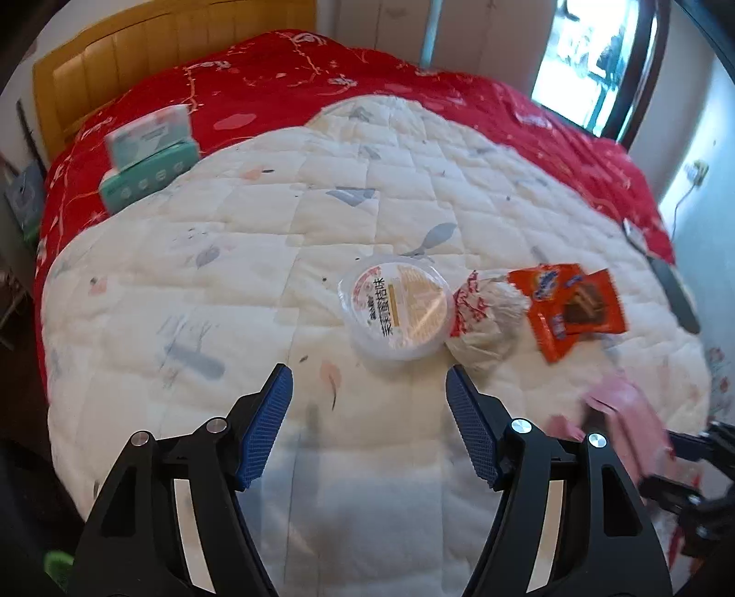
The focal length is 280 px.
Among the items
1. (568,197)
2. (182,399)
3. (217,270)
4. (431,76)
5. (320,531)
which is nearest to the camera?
(320,531)

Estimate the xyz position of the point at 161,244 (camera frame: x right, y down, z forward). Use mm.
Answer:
(-189, -47, 203)

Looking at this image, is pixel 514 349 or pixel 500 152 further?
pixel 500 152

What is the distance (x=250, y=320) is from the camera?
175 mm

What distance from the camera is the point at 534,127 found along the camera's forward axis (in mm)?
665

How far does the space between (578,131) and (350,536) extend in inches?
54.14

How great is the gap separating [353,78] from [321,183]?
0.832m

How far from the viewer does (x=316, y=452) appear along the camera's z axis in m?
0.129

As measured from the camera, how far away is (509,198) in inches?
12.65

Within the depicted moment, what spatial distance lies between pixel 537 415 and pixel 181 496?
0.216 meters

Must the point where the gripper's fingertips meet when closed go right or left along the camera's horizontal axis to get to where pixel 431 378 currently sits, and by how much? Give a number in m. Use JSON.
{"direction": "right", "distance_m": 0.039}

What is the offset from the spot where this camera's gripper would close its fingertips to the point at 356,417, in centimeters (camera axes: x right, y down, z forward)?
(-0.7, 3.2, 1.6)

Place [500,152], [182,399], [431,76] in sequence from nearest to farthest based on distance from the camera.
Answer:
[182,399] → [500,152] → [431,76]

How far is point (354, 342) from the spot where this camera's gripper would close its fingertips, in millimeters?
48

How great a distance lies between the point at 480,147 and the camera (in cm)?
43.9

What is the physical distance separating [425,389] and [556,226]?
29.0cm

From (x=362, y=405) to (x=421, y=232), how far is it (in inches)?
6.32

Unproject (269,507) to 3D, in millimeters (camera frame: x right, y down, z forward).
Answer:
(-48, 102, 102)

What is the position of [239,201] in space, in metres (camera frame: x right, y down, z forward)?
(-0.130, -0.095, 0.251)

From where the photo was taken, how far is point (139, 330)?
0.489 feet

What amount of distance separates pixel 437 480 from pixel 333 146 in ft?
1.261

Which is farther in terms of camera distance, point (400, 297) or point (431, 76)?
point (431, 76)

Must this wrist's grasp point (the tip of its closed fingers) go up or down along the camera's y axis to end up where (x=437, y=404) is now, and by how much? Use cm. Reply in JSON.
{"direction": "down", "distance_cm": 3.0}

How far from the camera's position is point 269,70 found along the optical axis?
872 mm

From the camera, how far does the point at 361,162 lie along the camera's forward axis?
0.322 metres

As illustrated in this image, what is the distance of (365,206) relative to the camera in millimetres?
264

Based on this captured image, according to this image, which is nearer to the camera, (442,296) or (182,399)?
(182,399)
